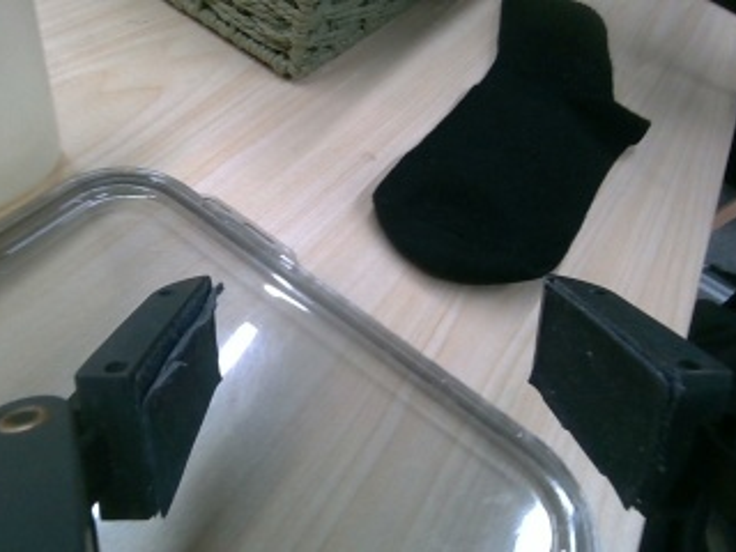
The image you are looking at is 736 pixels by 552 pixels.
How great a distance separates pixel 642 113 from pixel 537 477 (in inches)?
9.52

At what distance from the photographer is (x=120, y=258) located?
15.7cm

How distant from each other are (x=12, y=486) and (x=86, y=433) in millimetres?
14

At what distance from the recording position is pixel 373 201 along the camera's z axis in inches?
7.79

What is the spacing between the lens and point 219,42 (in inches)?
9.10

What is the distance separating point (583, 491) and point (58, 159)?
0.211 meters

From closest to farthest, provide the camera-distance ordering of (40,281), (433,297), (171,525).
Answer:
(171,525)
(40,281)
(433,297)

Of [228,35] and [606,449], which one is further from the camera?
[228,35]

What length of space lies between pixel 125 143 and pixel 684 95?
1.101 ft

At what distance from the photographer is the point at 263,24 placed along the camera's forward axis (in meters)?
0.217

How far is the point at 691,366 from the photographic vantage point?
71 mm

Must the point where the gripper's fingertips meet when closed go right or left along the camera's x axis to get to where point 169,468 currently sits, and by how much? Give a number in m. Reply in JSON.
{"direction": "left", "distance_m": 0.031}

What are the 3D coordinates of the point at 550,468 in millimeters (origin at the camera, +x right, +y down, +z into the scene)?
(57, 61, 162)

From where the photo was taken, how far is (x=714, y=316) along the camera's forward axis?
1.061 feet

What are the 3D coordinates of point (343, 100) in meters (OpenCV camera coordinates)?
(-0.012, -0.083, 0.234)

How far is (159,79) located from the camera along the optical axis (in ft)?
0.681

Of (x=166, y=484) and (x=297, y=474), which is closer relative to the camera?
(x=166, y=484)

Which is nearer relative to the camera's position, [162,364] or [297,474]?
[162,364]

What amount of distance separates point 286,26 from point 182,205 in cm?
9.5

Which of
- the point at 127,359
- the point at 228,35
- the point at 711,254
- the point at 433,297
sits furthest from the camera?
the point at 711,254

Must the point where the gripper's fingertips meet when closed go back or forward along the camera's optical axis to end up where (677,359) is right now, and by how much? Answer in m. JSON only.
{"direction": "back", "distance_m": 0.042}

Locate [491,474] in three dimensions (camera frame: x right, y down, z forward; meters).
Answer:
(0.037, 0.060, 0.154)

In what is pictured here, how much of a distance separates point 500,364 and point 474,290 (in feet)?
0.099

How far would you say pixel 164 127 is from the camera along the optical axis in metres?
0.194

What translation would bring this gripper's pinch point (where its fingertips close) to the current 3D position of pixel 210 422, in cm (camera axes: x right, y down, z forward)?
(-4.6, 3.4, 2.5)

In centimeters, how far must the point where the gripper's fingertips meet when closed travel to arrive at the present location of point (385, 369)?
5.5

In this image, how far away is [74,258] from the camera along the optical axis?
0.498 ft
